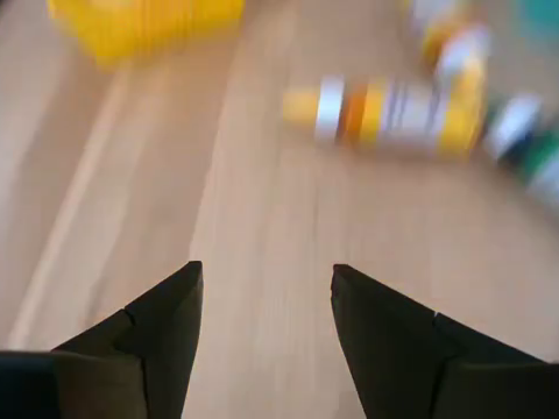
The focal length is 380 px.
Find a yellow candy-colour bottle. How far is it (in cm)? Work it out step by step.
Location: (386, 114)
Opposite edges: (285, 104), (480, 125)
Span in pixels = √((480 - 285)² + (125 - 104)²) = 196 px
Real span ≈ 11.7 cm
Distance = focal length × real span / span in pixels = 380 × 11.7 / 196 = 22.7 cm
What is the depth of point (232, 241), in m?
0.23
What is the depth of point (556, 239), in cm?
21.5
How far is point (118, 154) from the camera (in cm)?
27.0
